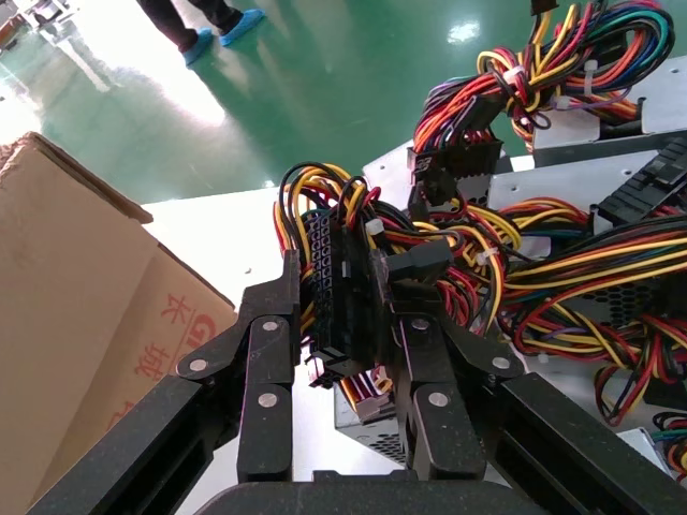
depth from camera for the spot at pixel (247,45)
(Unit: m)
2.59
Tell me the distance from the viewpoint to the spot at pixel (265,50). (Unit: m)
2.44
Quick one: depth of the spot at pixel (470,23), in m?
1.80
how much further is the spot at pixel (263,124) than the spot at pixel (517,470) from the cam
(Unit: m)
1.96
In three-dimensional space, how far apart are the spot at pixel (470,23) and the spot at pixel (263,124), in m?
0.91
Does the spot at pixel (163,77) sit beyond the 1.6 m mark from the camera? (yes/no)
Yes.
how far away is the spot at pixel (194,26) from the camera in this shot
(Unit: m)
2.99
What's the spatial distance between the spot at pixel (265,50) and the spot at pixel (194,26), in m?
0.90
